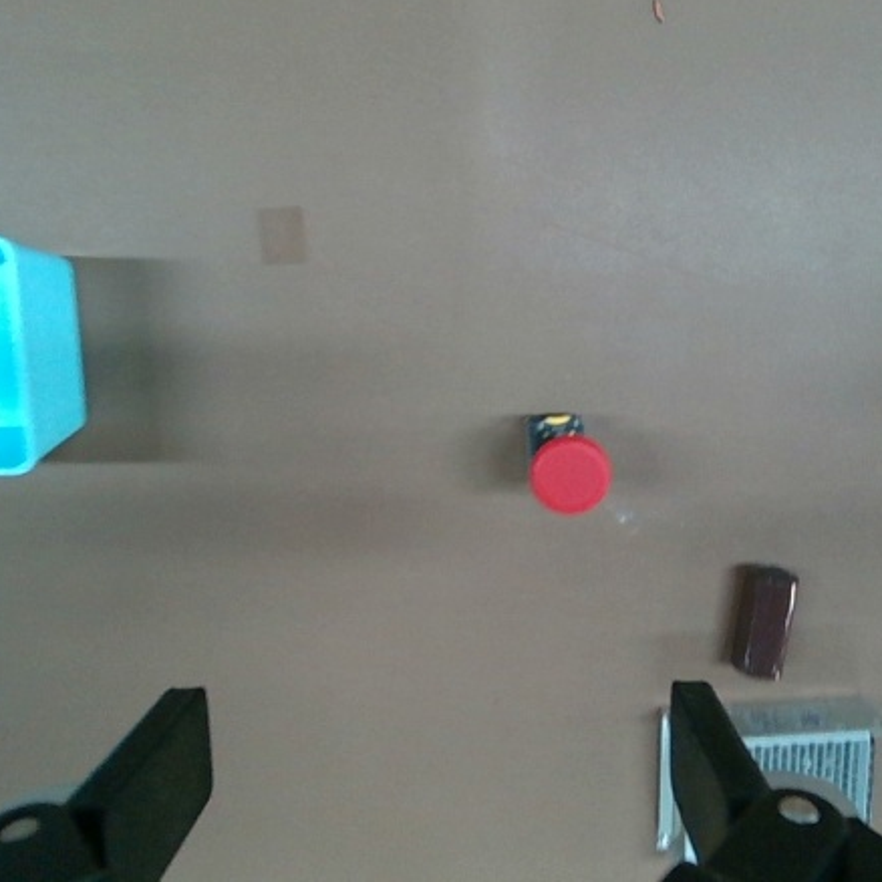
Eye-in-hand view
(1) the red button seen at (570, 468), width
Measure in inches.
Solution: My estimate is 1.5 in.
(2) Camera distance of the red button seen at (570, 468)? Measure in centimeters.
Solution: Looks like 37.0 cm.
